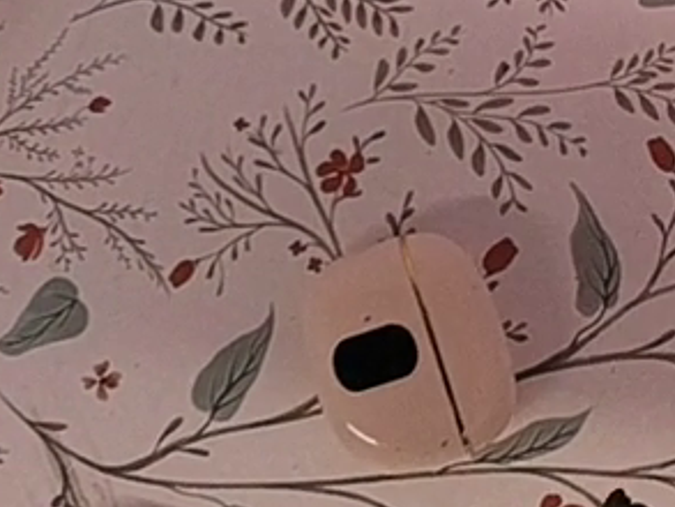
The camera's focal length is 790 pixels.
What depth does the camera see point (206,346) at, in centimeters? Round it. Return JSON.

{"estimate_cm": 21}

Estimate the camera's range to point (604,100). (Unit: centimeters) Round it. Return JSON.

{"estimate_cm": 20}

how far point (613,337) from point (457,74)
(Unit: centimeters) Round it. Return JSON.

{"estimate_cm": 8}

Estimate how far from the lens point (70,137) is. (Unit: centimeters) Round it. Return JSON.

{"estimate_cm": 23}

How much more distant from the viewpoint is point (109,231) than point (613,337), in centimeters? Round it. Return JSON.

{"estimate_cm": 3}

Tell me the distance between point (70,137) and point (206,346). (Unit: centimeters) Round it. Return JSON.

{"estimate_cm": 8}

